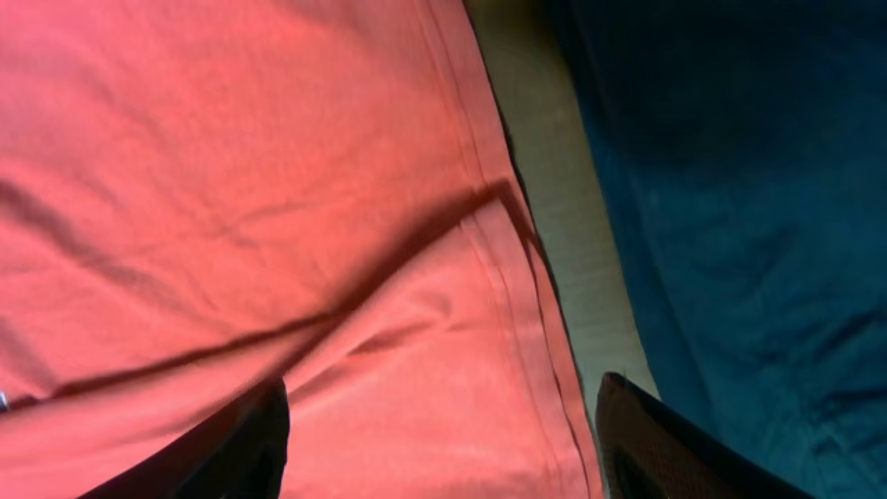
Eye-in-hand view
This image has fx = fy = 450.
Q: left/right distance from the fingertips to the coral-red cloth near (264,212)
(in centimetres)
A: 8.2 cm left
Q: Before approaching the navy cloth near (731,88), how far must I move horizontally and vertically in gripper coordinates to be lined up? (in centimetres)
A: 9.4 cm right and 5.8 cm up
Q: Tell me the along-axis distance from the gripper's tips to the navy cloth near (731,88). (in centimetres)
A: Roughly 8.2 cm
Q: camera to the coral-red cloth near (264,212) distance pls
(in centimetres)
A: Roughly 20.8 cm
